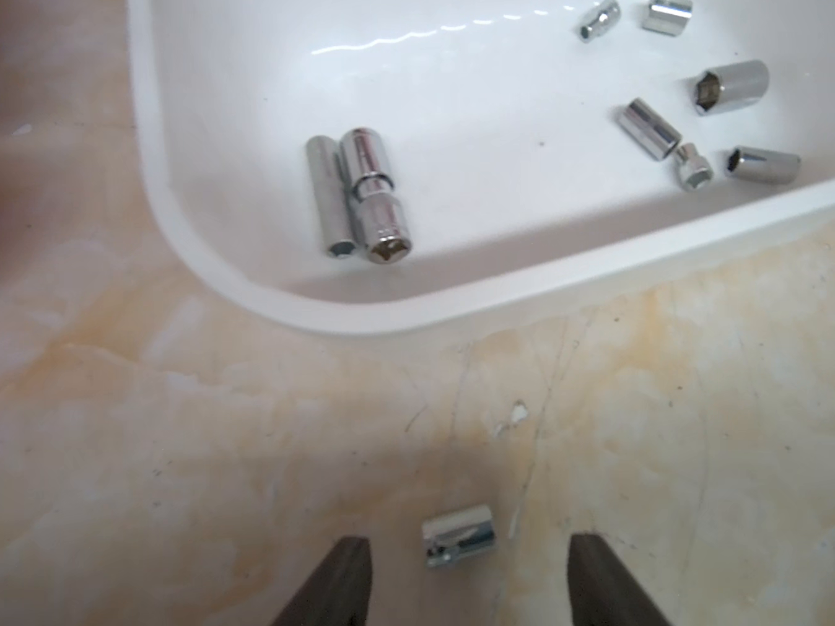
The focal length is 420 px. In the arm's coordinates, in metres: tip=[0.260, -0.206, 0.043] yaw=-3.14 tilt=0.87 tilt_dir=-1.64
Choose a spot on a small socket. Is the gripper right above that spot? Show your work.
Small socket: pixel (458, 535)
Where the gripper would land: (458, 546)
Gap right in the image ≈ 0.000 m
Gap up in the image ≈ 0.002 m
Image right, in the arm's axes = (cos(yaw), sin(yaw)) = (cos(-3.14), sin(-3.14)) = (-1.000, -0.002)
Image up, in the arm's axes = (-sin(yaw), cos(yaw)) = (0.002, -1.000)
Move = gap right × image right + gap up × image up = 0.000 × (-1.000, -0.002) + 0.002 × (0.002, -1.000) = (0.000, -0.002) m
Goal = tip + move = (0.260, -0.206) + (0.000, -0.002) = (0.260, -0.208) m
Length of the move = √(0.000² + (-0.002)²) = 0.002 m
Lined up (within 0.02 m)? 0.002 < 0.02, so yes
